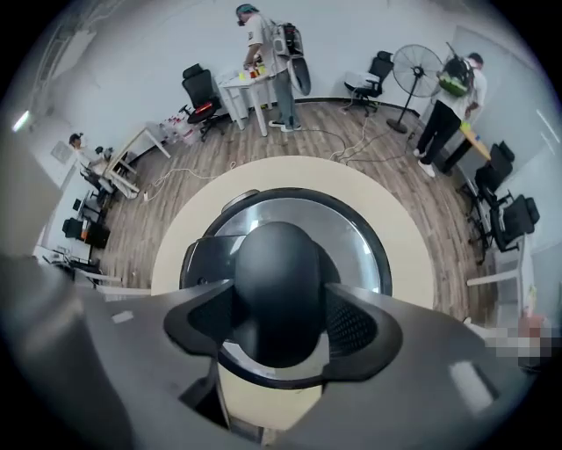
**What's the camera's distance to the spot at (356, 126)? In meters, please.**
1.62 metres

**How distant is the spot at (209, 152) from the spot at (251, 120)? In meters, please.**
0.92 metres

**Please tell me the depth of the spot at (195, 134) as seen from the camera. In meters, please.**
1.97 metres

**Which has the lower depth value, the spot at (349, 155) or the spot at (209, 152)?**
the spot at (349, 155)

